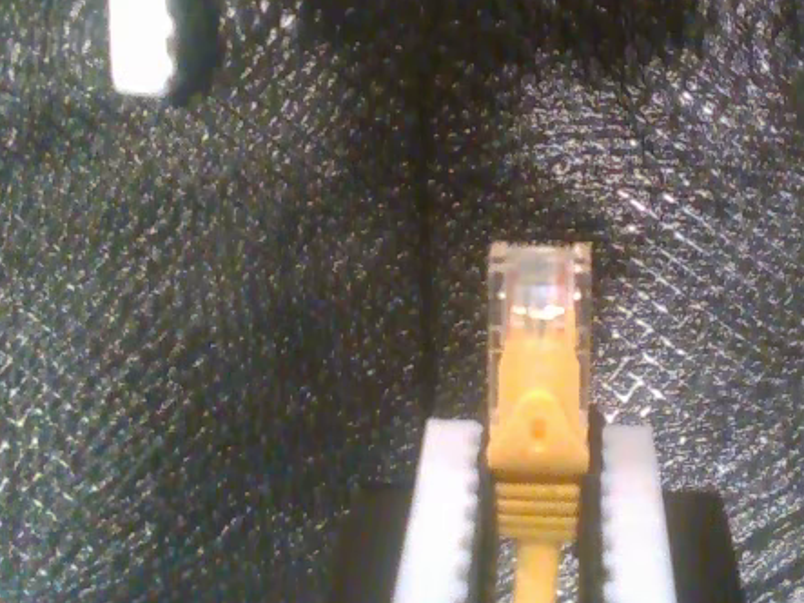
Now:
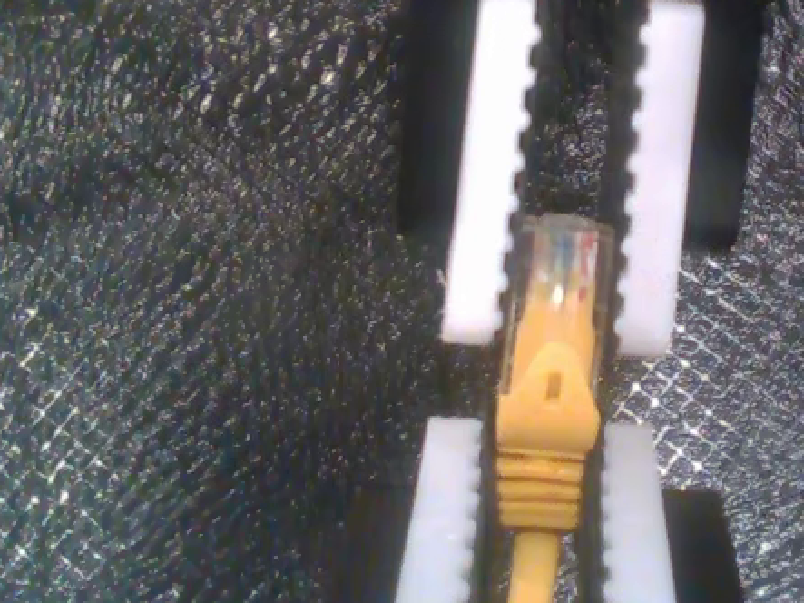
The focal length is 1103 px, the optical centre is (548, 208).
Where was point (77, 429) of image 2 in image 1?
[45, 374]
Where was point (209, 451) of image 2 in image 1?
[178, 392]
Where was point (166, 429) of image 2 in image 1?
[134, 372]
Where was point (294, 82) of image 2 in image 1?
[254, 26]
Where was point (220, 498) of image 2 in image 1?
[190, 437]
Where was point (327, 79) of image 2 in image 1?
[287, 22]
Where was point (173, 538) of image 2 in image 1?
[144, 478]
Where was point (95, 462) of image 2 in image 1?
[64, 406]
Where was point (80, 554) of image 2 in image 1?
[52, 497]
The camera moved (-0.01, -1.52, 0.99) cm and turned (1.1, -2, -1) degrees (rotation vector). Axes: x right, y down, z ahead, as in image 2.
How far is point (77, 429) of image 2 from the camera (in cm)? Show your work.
In image 1: (45, 374)
Lens distortion: small
With the camera's turn undone = (45, 374) rotated by (-1.1, 2, 1) degrees = (86, 385)
Parallax in y = 385 - 429 = -44 px
Pixels from centre = 385 - 208 = 177 px
Depth = (focal length * move down - pixels from centre * move ahead) / parallax = (1103 * (-1.52) - 177 * 0.99) / (-44) = (-1676.56 - 175.23) / (-44) = -1851.79 / (-44) = 42.1 cm
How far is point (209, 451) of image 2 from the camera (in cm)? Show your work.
In image 1: (178, 392)
Lens distortion: small
With the camera's turn undone = (178, 392) rotated by (-1.1, 2, 1) degrees = (216, 406)
Parallax in y = 406 - 451 = -45 px
Pixels from centre = 406 - 208 = 198 px
Depth = (focal length * move down - pixels from centre * move ahead) / parallax = (1103 * (-1.52) - 198 * 0.99) / (-45) = (-1676.56 - 196.02) / (-45) = -1872.58 / (-45) = 41.6 cm
